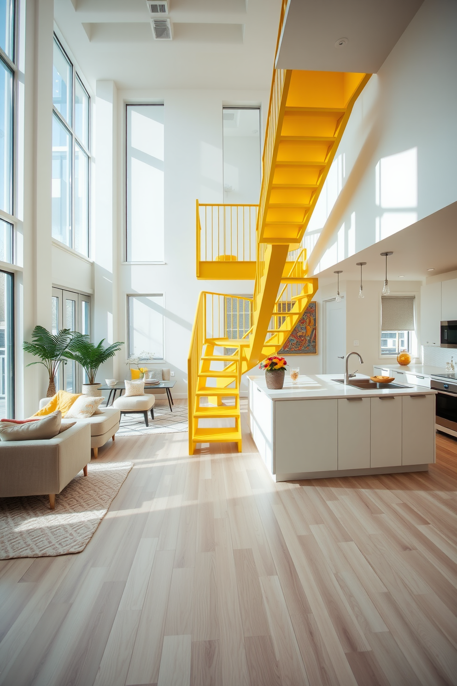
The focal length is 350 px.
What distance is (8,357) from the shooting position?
4.50m

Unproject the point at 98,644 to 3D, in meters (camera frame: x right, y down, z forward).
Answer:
(-0.57, 1.32, 1.55)

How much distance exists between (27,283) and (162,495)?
11.0 feet

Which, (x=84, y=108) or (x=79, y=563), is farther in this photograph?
(x=84, y=108)

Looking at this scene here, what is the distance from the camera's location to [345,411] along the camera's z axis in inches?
128

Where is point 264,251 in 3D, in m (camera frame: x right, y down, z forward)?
(0.45, -1.15, 4.45)

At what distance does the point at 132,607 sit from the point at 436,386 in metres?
4.49

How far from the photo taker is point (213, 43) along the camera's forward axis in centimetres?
630

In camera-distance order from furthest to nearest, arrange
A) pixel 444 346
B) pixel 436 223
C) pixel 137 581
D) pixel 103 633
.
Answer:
pixel 444 346 > pixel 436 223 > pixel 137 581 > pixel 103 633

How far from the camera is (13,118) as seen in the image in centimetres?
455

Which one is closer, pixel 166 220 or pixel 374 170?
pixel 374 170

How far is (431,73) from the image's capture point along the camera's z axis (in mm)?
2383

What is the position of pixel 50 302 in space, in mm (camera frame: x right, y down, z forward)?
(-2608, -599, 5207)

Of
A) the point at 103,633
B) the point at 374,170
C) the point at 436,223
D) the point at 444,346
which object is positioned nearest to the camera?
the point at 103,633

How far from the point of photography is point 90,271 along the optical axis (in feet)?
23.5

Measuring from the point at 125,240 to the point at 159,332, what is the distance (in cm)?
211

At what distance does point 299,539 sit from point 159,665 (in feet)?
3.80

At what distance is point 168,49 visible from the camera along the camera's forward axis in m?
6.42

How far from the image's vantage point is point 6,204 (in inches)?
176

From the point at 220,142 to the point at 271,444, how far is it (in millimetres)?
6678

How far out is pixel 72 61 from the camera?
6.49 metres

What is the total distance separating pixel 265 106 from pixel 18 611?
29.1ft

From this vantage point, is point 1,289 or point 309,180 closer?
point 309,180
